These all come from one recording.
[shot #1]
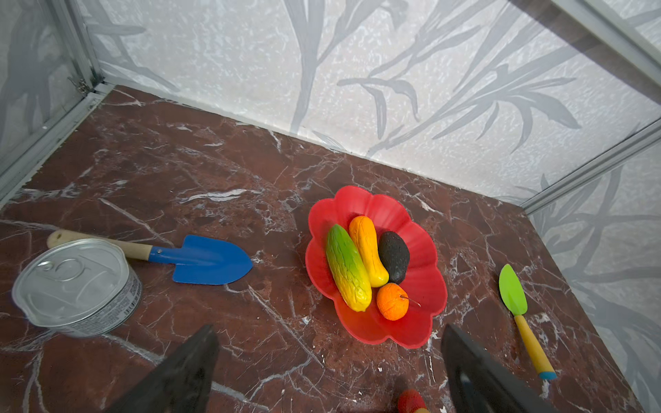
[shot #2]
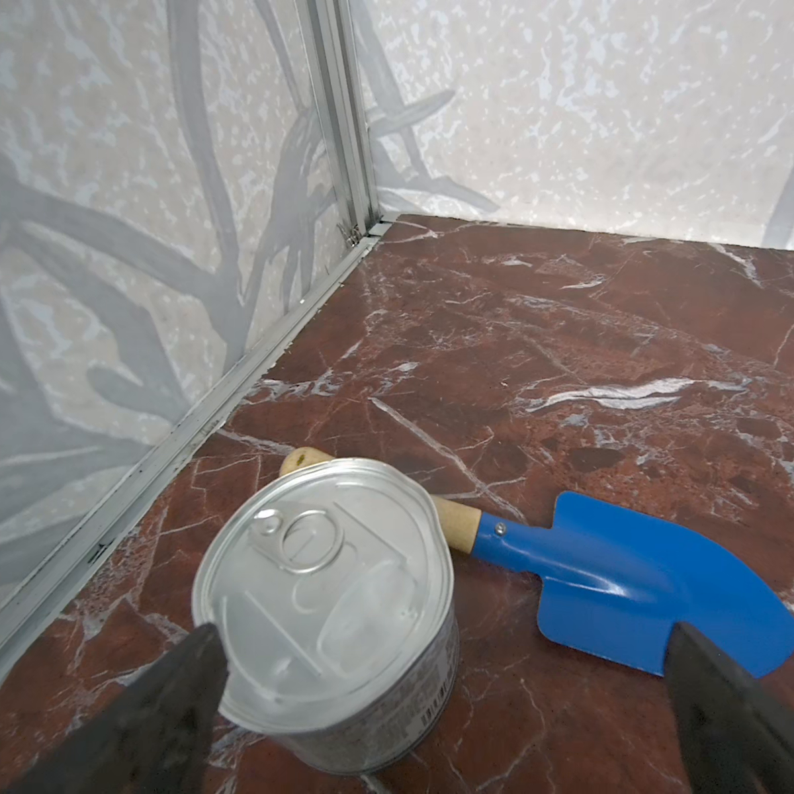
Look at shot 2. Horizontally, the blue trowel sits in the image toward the right.
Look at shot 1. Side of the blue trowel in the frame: left.
